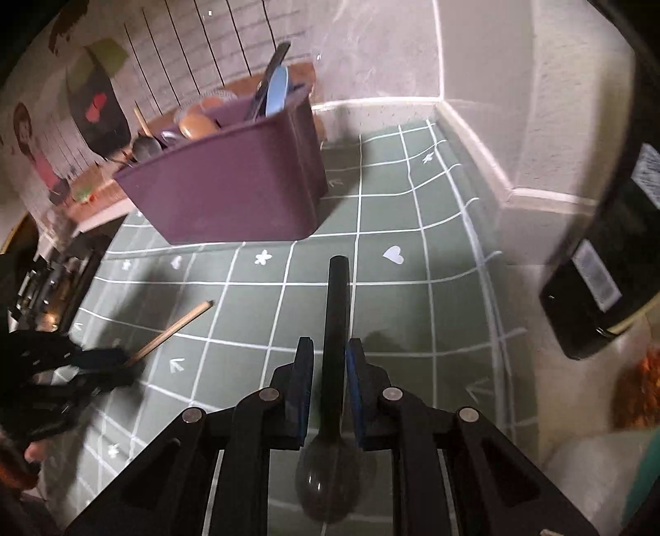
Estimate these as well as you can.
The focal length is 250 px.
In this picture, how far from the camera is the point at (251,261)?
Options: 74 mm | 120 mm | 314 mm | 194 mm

194 mm

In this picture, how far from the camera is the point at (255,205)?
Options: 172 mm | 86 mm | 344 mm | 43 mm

172 mm

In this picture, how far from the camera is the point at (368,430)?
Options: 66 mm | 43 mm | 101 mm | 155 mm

66 mm

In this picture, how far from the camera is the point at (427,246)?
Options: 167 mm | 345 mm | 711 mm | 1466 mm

167 mm

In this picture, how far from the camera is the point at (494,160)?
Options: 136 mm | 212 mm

136 mm

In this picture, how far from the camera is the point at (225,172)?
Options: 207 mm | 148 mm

148 mm

